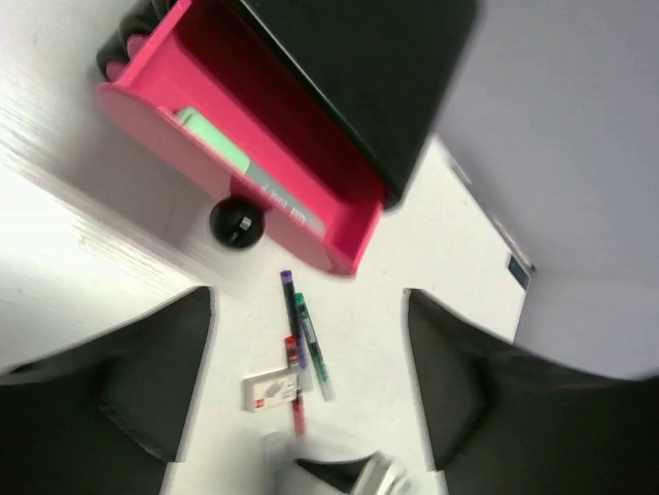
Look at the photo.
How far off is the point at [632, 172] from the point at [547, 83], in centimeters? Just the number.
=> 18.6
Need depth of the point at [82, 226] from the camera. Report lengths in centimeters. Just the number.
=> 30.8
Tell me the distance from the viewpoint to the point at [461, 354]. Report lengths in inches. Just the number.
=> 3.6
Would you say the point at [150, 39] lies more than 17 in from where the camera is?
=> no
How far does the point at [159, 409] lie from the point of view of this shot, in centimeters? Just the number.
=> 10.6
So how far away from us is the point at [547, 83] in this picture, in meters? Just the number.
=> 0.469
